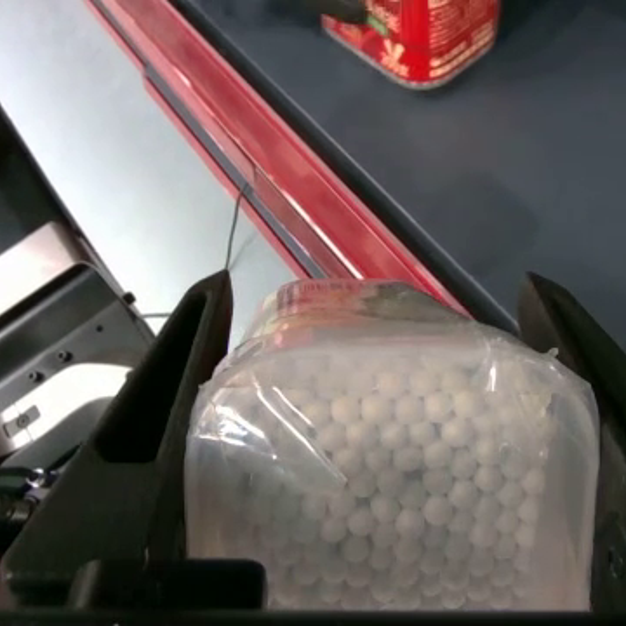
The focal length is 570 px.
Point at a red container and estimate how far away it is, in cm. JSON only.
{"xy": [440, 33], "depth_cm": 22.9}
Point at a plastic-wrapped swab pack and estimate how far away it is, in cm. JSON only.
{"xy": [393, 433], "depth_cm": 8.8}
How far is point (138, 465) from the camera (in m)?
0.082
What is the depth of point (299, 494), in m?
0.088
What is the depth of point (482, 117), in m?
0.256
